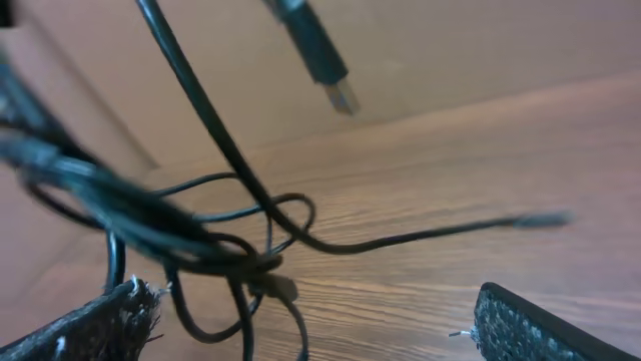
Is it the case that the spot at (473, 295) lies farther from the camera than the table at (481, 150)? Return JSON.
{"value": false}

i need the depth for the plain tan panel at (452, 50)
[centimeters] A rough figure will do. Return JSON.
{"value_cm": 54}

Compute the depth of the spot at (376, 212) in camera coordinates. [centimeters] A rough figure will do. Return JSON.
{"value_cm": 47}

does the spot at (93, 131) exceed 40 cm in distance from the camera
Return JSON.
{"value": true}

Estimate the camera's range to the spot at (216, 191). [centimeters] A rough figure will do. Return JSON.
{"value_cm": 75}

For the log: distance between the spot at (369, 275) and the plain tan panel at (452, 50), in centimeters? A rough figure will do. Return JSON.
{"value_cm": 40}

